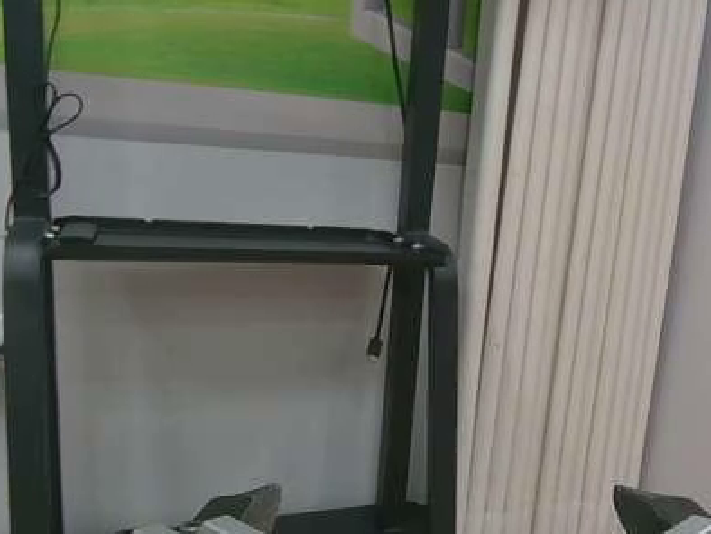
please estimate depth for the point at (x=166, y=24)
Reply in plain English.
Somewhere near 1.033 metres.
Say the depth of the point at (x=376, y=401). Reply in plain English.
About 1.220 metres from the camera.
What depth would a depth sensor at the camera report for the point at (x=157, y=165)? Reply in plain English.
Somewhere near 1.062 metres.
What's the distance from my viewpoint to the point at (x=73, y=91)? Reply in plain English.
The point at (x=73, y=91) sits about 1.018 metres away.
